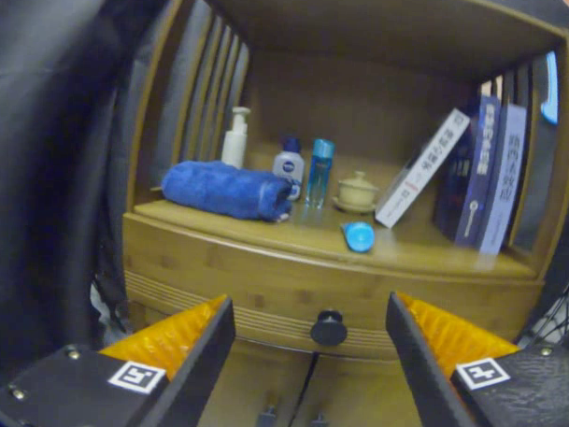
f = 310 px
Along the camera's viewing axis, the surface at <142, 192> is 361 millimeters out.
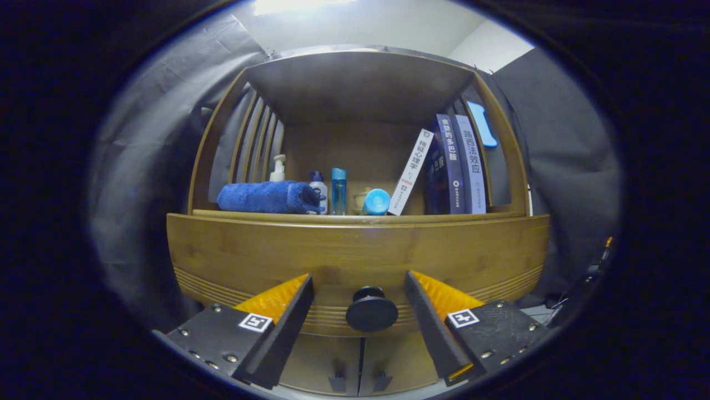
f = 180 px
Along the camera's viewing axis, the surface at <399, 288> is 166 millimeters out.
